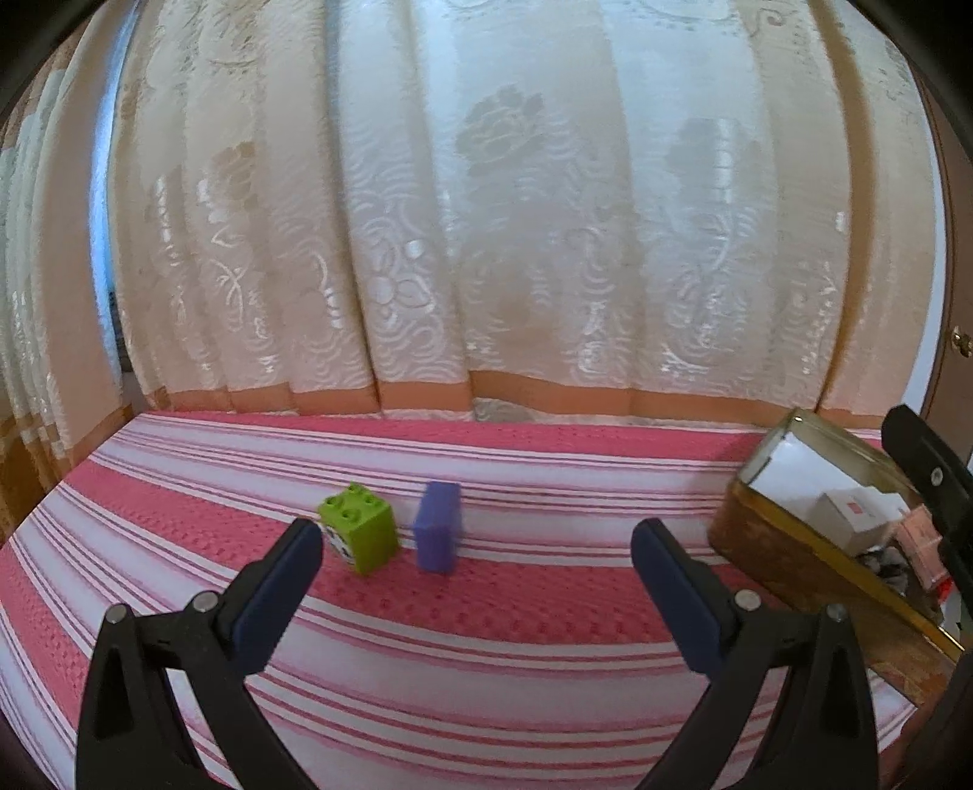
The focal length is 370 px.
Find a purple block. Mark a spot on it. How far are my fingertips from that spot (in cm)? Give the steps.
Where the fingertips would meet: at (475, 512), depth ≈ 13.1 cm
Purple block: at (437, 527), depth ≈ 18.1 cm
Forward = object depth - fingertip depth = 18.1 - 13.1 = 5.0 cm
Right of the fingertips ≈ -1.9 cm
Down from the fingertips ≈ 2.2 cm
Total distance = sqrt(forward^2 + right^2 + down^2) = sqrt(5.0^2 + (-1.9)^2 + 2.2^2) = 5.8 cm
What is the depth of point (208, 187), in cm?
24.5
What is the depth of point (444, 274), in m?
0.290
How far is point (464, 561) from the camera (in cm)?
20.7
